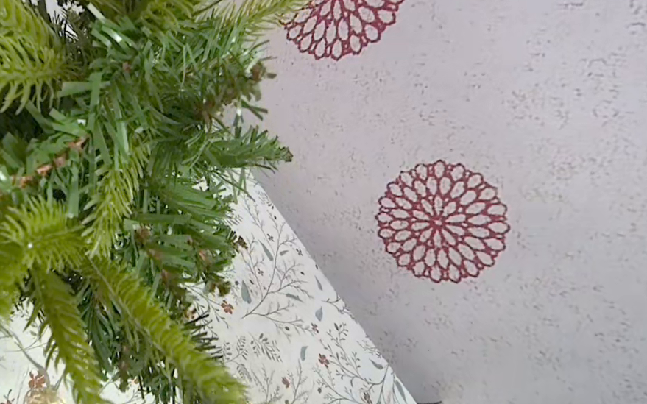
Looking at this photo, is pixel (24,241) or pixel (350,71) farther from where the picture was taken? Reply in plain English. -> I'd go with pixel (350,71).
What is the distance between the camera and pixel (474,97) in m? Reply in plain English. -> I'd say 0.840 m.
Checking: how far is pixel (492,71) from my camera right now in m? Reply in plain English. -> It's about 0.827 m away.
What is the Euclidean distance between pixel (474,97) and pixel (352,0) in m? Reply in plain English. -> Around 0.236 m, point to point.
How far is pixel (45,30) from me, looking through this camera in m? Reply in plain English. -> Pixel (45,30) sits about 0.141 m away.
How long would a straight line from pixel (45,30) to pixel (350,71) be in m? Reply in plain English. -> Looks like 0.776 m.
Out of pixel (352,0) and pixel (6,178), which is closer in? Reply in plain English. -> Pixel (6,178) sits closer.
